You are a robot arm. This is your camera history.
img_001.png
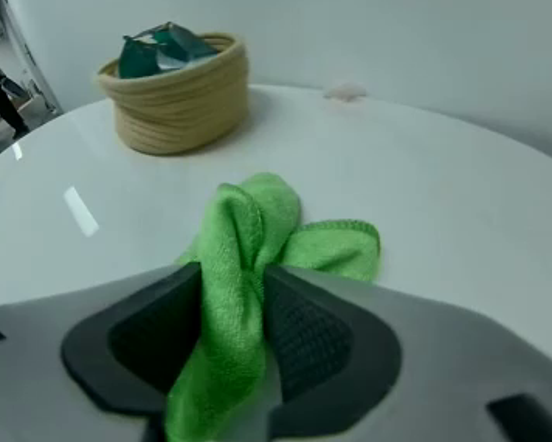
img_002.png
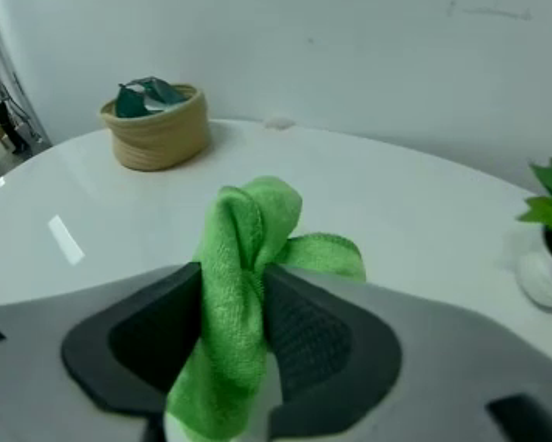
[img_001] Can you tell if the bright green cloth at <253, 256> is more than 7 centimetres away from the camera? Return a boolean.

True

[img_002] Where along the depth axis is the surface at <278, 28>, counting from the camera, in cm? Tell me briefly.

Around 23.0 centimetres.

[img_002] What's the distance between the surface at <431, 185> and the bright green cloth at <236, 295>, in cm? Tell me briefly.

About 22.7 centimetres, straight-line.

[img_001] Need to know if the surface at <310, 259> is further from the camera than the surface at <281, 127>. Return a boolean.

False

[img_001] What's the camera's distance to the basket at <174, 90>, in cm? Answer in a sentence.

I'd say 15.1 centimetres.

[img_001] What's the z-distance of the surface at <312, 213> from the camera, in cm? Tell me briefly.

Depth: 16.3 centimetres.

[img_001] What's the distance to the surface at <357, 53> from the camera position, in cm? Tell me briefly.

19.5 centimetres.

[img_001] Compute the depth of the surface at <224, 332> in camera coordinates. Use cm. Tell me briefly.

Estimated at 10.1 centimetres.

